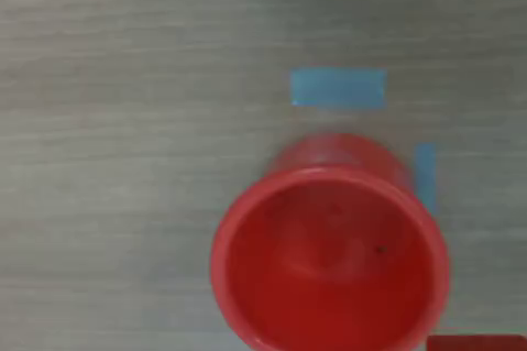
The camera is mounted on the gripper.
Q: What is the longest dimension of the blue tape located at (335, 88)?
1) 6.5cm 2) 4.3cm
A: 2
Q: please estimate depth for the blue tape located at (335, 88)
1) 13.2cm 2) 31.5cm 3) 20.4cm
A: 2
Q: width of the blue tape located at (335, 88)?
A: 1.9cm
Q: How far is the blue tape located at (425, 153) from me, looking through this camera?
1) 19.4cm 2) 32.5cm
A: 2
